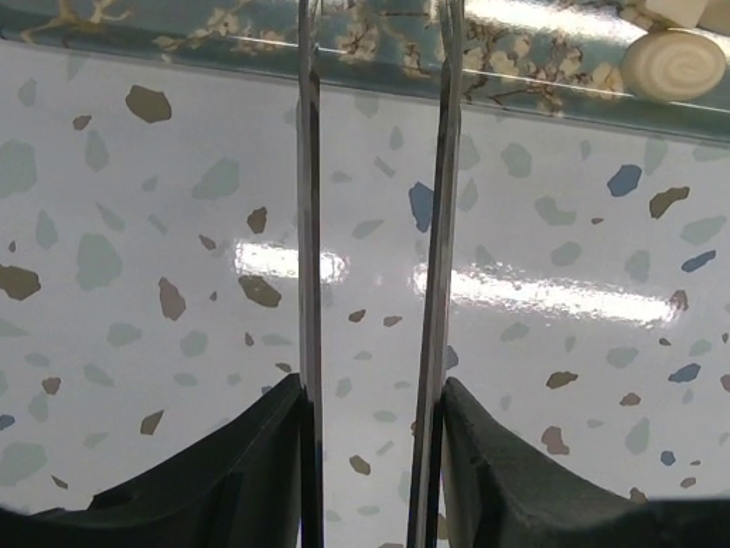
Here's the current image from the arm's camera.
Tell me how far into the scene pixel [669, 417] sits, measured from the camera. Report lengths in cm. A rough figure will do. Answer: Approximately 27 centimetres
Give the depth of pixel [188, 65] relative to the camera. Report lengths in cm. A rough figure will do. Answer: Approximately 21 centimetres
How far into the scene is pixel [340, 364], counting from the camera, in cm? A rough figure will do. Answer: Approximately 27 centimetres
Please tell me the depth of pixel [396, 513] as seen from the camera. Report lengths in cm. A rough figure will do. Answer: Approximately 29 centimetres
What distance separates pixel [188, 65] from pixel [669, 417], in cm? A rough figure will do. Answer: Approximately 27 centimetres
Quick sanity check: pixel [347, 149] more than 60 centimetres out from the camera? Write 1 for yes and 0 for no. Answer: 0
